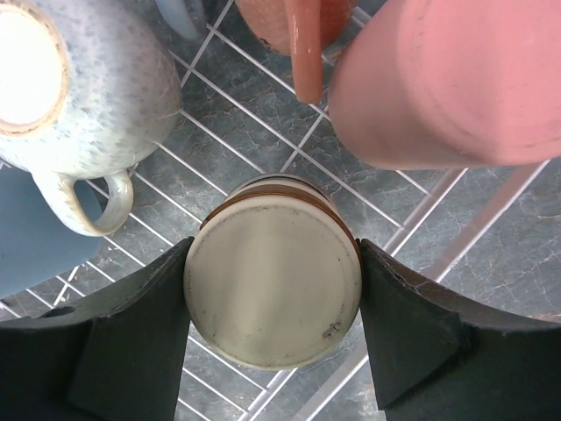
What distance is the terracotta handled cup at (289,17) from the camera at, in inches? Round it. 5 inches
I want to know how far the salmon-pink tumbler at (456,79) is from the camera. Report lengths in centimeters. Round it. 8 centimeters
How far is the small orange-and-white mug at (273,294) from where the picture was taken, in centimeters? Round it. 12 centimeters
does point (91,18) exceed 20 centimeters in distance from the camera no
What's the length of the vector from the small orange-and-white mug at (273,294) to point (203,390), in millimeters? 248 millimeters
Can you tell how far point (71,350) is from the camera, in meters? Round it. 0.06 meters
